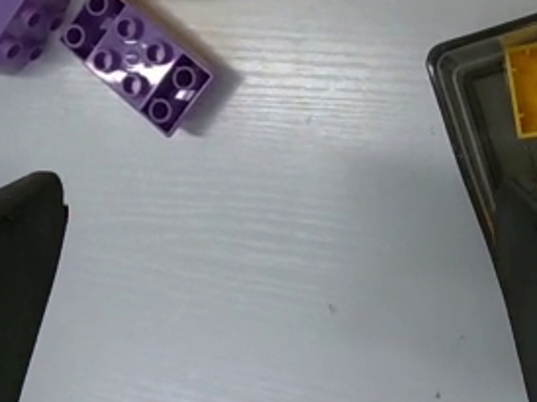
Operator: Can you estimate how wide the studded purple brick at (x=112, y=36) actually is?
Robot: 3.0 cm
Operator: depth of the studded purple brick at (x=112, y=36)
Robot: 30.8 cm
